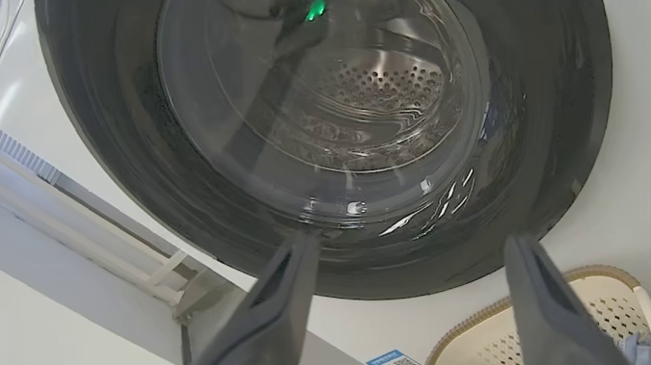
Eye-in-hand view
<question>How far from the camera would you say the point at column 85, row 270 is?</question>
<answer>174.3 centimetres</answer>
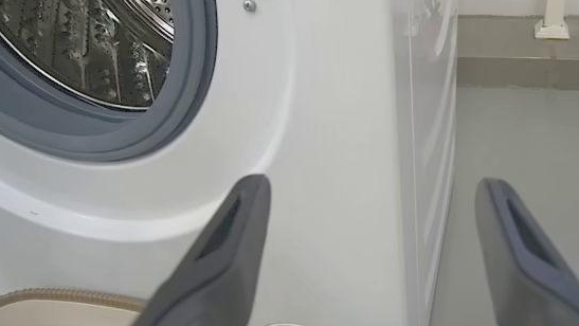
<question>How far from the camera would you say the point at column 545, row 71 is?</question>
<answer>102.9 centimetres</answer>
